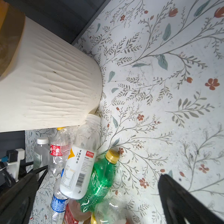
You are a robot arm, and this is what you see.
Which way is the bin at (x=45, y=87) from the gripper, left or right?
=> left
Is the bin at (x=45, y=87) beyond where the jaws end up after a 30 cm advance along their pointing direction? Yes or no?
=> no
